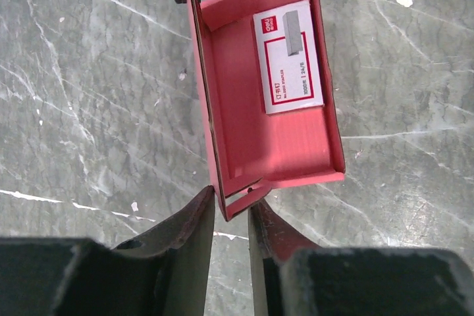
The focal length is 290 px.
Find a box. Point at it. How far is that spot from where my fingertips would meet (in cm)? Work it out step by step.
Where the fingertips would meet: pixel (231, 193), depth ~ 14.9 cm
Box: pixel (291, 85), depth ~ 18.2 cm
Ahead = object depth - fingertip depth = 18.2 - 14.9 = 3.3 cm
Right of the fingertips ~ 3.7 cm
Down from the fingertips ~ -6.5 cm
Distance = sqrt(ahead**2 + right**2 + down**2) = sqrt(3.3**2 + 3.7**2 + (-6.5)**2) = 8.2 cm
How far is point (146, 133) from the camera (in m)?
0.23
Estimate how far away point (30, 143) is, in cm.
26.0
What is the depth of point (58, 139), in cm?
25.2
